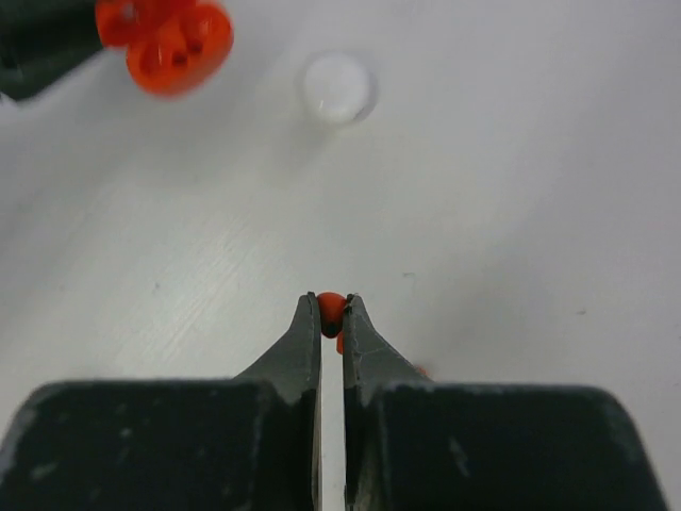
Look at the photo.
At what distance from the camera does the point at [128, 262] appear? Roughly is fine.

29 centimetres

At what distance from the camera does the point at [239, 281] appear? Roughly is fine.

29 centimetres

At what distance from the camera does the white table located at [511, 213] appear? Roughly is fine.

30 centimetres

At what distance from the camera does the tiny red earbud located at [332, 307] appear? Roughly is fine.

13 centimetres

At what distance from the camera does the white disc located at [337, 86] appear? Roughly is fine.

28 centimetres

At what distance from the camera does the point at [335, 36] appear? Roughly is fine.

30 centimetres

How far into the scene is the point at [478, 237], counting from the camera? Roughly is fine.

29 centimetres

